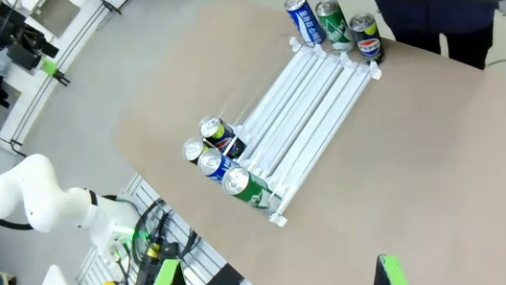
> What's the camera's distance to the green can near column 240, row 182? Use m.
0.572
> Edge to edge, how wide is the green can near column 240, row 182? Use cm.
4.6
